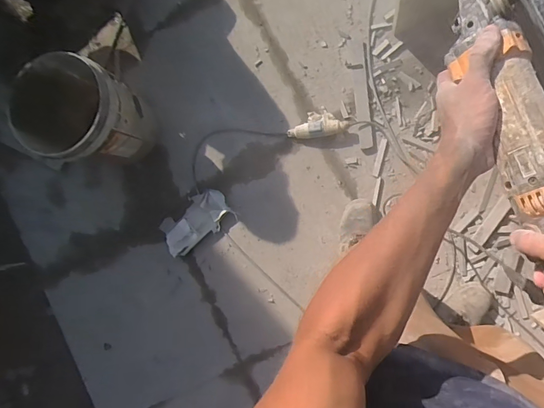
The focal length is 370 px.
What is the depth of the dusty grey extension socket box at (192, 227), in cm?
123.7
